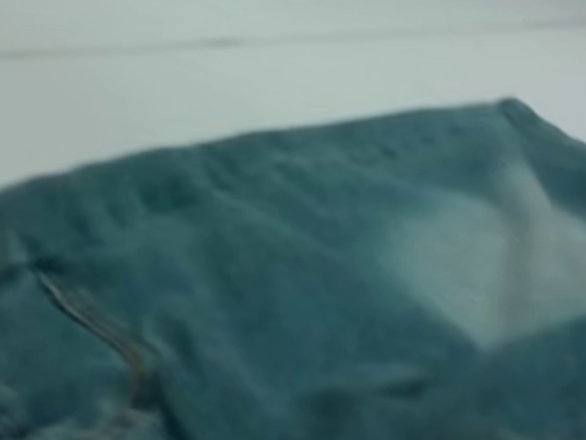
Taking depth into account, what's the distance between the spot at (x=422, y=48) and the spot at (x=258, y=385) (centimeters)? about 42.4 centimeters
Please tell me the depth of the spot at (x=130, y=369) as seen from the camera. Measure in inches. about 15.3 inches
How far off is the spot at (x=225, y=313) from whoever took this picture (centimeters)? about 43.8 centimeters
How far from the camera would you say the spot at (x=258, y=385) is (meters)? about 0.405 meters
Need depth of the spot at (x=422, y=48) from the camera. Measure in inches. about 31.0 inches
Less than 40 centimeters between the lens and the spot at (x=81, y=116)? no
